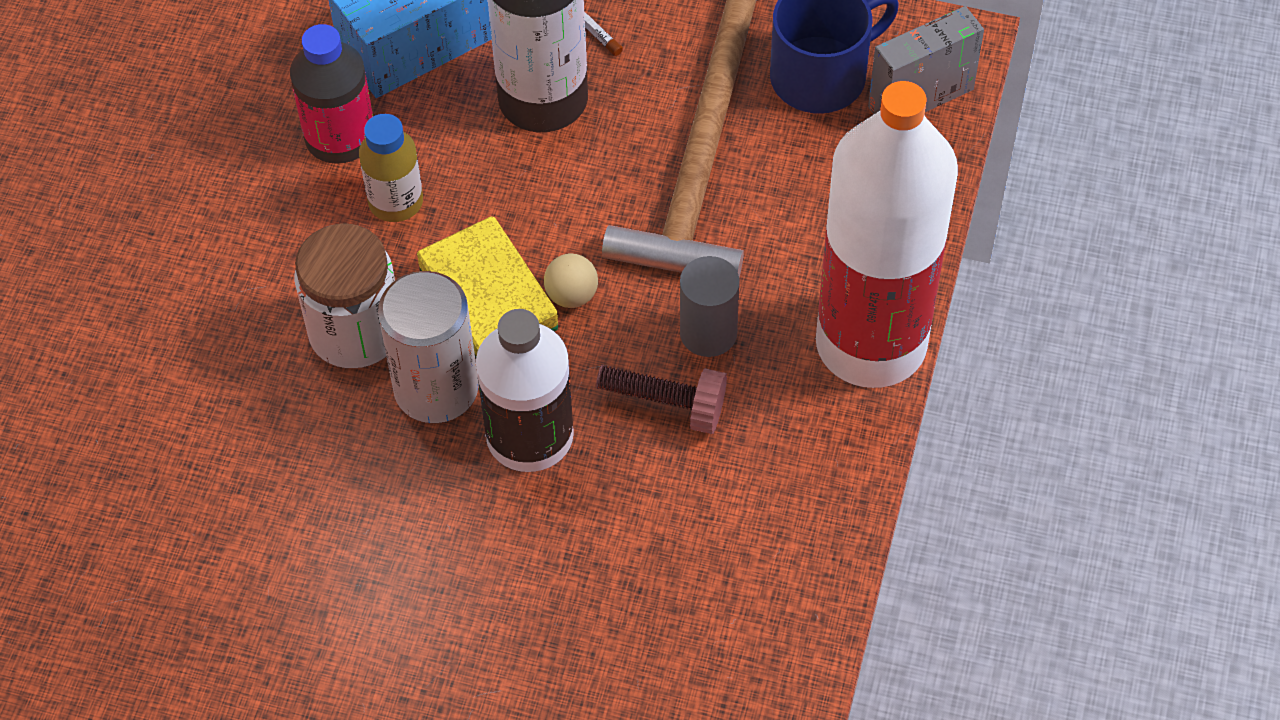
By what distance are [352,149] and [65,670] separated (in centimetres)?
49.2

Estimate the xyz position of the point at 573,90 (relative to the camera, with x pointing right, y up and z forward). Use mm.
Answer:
(-54, 221, 1970)

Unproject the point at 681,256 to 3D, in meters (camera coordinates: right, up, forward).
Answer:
(0.033, 0.082, 1.905)

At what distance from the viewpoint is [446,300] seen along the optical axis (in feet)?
5.809

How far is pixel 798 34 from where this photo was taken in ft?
6.677

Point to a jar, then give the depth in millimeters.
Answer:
(343,293), 1798 millimeters

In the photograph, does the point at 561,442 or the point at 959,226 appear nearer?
the point at 561,442

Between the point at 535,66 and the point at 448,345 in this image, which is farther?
the point at 535,66

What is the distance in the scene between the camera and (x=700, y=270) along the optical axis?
183.8 centimetres

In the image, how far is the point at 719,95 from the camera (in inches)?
78.22

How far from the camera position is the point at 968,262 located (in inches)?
110.50

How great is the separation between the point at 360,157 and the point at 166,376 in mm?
230

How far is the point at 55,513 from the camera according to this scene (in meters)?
1.821

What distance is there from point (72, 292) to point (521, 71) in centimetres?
40.0

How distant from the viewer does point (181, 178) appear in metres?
1.980

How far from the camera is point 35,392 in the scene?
6.155 feet

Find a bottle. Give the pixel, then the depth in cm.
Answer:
[330,95], 191.0 cm

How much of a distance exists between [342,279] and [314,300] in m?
0.027
